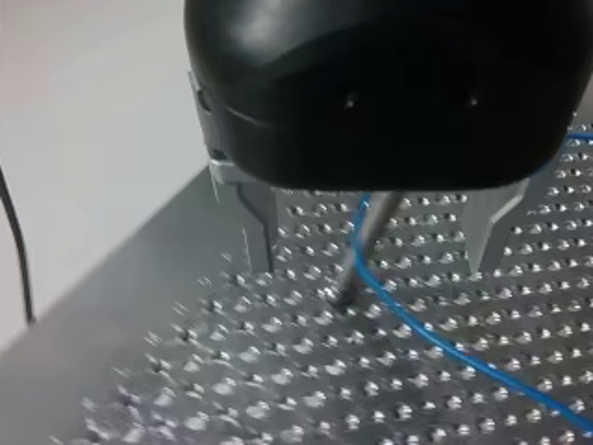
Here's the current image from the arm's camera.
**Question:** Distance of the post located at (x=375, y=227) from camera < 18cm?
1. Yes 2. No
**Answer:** 2. No

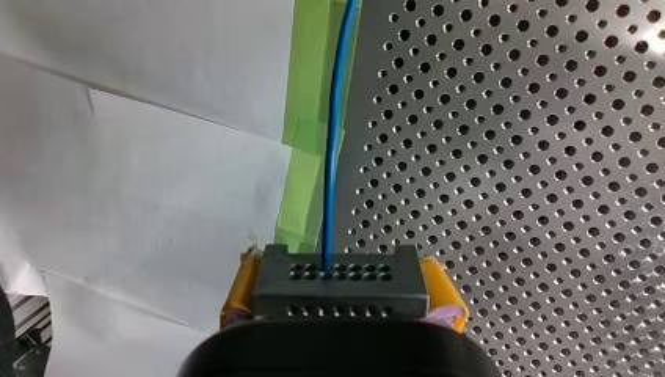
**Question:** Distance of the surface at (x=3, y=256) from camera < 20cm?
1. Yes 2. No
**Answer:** 2. No

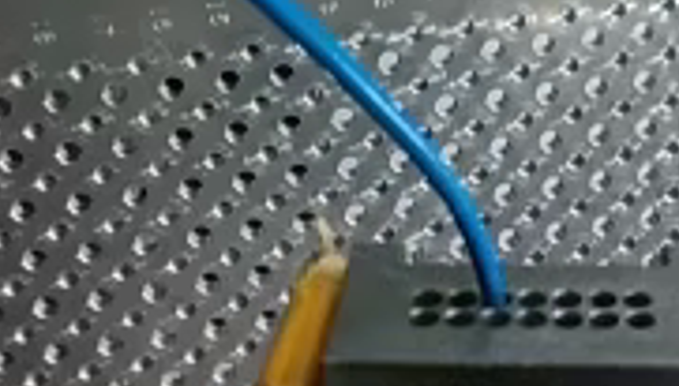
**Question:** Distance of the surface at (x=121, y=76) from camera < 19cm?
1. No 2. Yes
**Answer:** 1. No

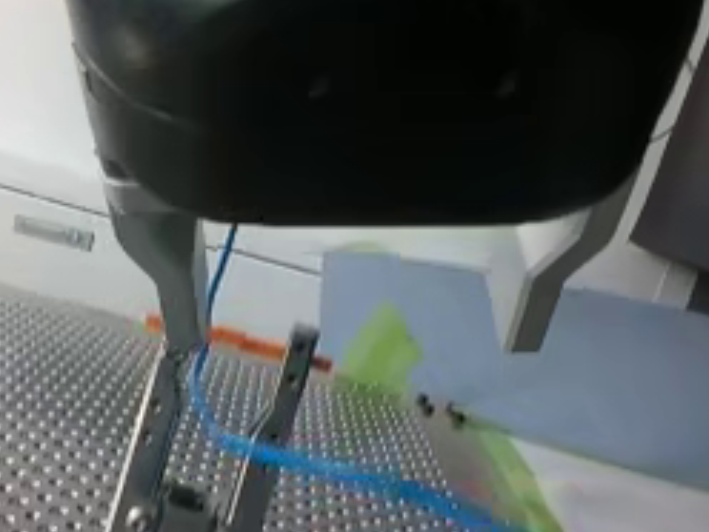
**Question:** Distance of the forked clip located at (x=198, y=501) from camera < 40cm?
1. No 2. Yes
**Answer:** 2. Yes

